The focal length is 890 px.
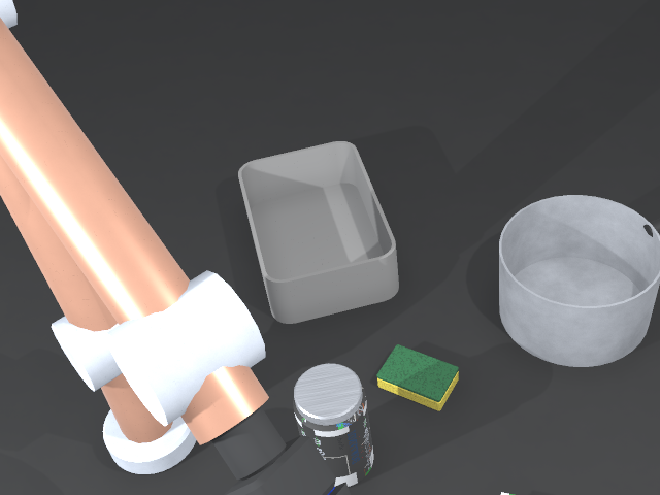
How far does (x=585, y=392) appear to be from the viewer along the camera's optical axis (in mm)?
1092

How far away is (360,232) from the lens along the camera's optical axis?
4.378ft

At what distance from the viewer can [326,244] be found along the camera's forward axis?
132.3cm

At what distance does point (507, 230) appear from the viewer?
3.796ft

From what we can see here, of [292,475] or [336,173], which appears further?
[336,173]

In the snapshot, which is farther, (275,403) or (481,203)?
(481,203)

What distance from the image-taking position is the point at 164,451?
1.06 meters

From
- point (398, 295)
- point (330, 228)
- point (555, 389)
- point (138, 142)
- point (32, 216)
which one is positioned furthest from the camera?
point (138, 142)

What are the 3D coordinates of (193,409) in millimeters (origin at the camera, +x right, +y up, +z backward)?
(-105, -124, -682)

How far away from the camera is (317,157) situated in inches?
54.13

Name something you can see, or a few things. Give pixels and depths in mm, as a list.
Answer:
- pot [579, 272]: 1228 mm
- jar [335, 420]: 941 mm
- bin [319, 232]: 1344 mm
- sponge [418, 376]: 1105 mm

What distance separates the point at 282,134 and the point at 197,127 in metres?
0.16

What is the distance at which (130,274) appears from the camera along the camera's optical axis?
68.8 centimetres

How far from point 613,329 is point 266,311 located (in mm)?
463

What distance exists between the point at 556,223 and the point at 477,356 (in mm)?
217

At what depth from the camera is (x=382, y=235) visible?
4.170ft

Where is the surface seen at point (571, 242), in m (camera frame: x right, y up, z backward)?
(0.335, 0.006, -1.232)

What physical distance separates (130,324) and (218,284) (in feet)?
0.24
